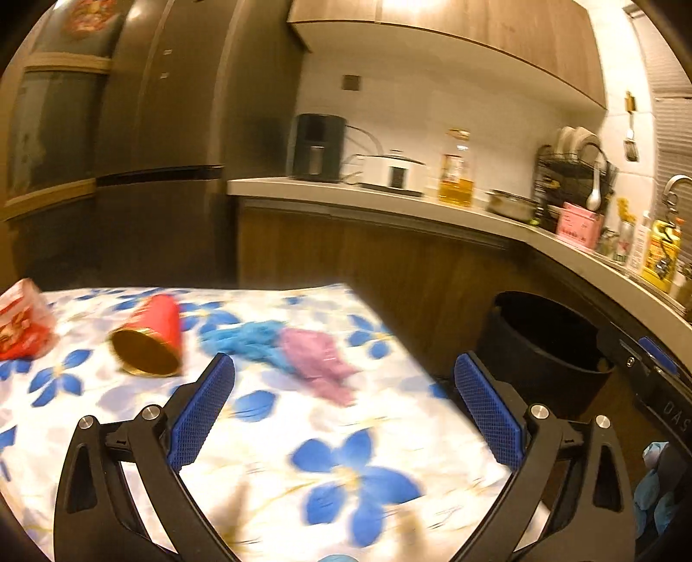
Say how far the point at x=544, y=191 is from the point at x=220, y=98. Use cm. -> 150.9
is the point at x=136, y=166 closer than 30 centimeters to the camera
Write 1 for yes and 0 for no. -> 0
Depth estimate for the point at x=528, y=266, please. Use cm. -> 70.8
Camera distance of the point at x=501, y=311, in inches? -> 15.1
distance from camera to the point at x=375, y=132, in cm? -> 115.3
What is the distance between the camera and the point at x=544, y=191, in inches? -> 42.0
